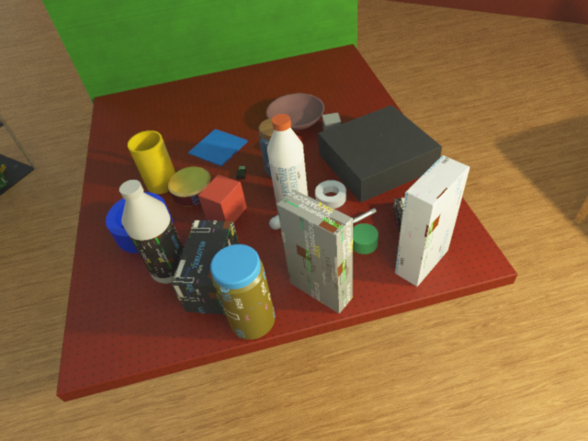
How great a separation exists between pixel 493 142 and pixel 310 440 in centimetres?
144.1

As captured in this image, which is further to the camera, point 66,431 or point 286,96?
point 66,431

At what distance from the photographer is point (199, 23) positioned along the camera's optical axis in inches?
44.01

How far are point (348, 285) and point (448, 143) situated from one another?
1492mm

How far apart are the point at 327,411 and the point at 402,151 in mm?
789

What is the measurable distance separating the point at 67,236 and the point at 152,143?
1125 mm

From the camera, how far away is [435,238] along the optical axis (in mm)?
657

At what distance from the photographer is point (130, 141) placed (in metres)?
0.856

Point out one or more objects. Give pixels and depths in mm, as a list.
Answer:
- can (188, 186): 867 mm
- jar (243, 290): 577 mm
- tile (218, 147): 991 mm

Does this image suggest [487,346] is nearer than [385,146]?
No

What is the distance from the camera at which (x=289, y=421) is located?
1244 mm

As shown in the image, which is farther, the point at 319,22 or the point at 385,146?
the point at 319,22

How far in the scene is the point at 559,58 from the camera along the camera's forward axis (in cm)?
233.4

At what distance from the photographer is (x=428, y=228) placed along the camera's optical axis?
0.605 m

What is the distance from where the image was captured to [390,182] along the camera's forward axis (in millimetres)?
841

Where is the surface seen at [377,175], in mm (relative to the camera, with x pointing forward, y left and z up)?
(810, -150, 82)

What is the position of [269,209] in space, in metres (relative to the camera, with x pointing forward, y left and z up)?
(0.853, 0.046, 0.020)

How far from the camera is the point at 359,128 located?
0.901 metres
